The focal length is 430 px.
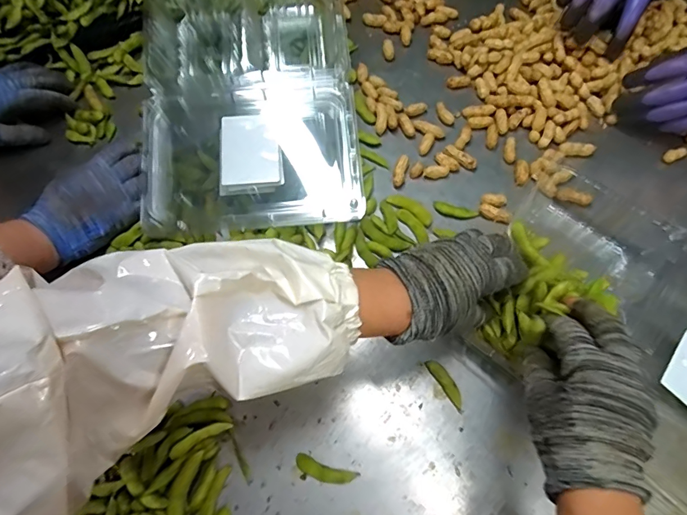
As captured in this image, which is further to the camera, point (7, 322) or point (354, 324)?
point (354, 324)

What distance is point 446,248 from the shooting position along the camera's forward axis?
311 millimetres

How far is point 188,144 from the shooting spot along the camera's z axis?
0.51 m

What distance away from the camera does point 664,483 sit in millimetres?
365

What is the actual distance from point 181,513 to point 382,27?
61.0 centimetres

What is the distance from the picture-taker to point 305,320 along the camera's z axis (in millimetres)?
269

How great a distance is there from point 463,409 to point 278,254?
0.24 m

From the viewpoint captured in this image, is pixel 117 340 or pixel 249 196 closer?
pixel 117 340

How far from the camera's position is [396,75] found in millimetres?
570

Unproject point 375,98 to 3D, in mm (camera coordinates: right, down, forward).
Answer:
(41, -200, 540)

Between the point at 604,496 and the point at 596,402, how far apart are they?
0.05 m

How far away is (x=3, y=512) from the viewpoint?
0.607 ft

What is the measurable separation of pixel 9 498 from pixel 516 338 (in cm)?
33.4

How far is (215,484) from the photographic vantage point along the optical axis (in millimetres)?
365

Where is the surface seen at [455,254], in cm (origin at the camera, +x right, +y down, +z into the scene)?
(8.0, -0.2, 30.7)

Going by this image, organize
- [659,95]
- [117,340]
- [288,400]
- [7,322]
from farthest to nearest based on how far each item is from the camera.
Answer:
[659,95] > [288,400] > [117,340] > [7,322]

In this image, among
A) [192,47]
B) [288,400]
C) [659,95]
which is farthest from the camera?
[192,47]

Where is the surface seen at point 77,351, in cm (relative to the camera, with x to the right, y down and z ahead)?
(-13.6, 4.8, 22.0)

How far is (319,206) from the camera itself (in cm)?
44.5

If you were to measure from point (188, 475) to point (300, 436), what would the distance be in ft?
0.32

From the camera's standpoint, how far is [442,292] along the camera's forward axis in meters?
0.29

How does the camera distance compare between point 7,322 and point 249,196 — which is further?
point 249,196

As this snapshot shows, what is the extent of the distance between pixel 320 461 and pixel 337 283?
189 millimetres
